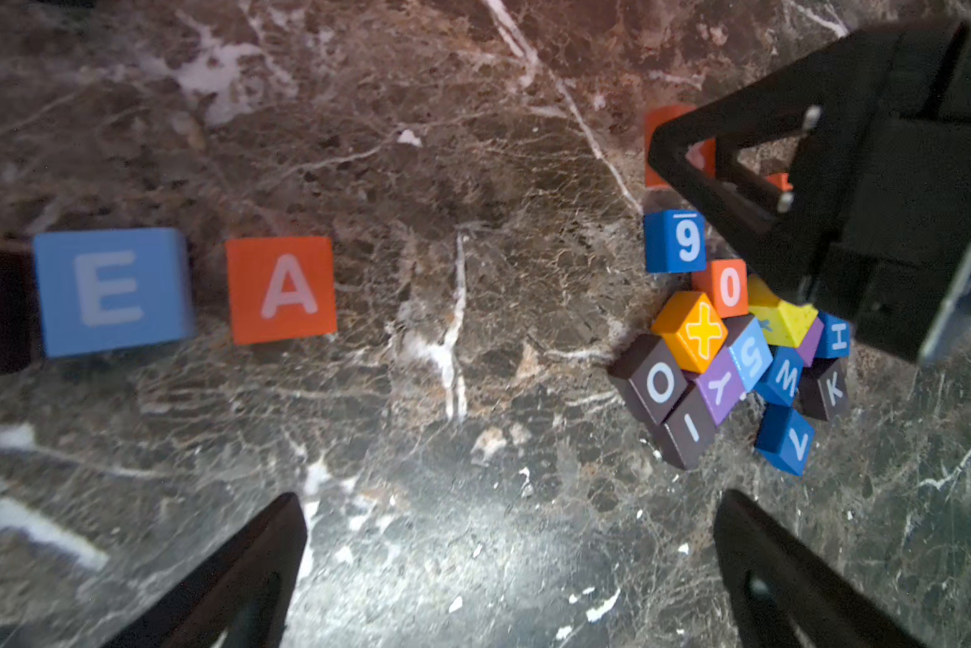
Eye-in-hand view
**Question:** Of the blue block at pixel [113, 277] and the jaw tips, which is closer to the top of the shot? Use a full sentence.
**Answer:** The blue block at pixel [113, 277] is closer to the top edge than the jaw tips.

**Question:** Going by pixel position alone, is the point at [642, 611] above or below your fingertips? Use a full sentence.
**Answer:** The point at [642, 611] appears below the fingertips in the photo.

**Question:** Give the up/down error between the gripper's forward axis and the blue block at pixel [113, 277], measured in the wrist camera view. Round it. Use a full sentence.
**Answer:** Looking through the wrist camera, the vertical separation between the gripper's forward line and the blue block at pixel [113, 277] is 4 centimetres up.

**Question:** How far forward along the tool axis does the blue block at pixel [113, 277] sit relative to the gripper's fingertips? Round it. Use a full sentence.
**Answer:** The remaining forward travel before the fingers are even with the blue block at pixel [113, 277] is 4 centimetres.

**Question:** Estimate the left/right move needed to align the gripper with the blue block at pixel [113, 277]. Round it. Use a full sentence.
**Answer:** The left-right offset of the blue block at pixel [113, 277] with respect to the end effector is 11 centimetres left.

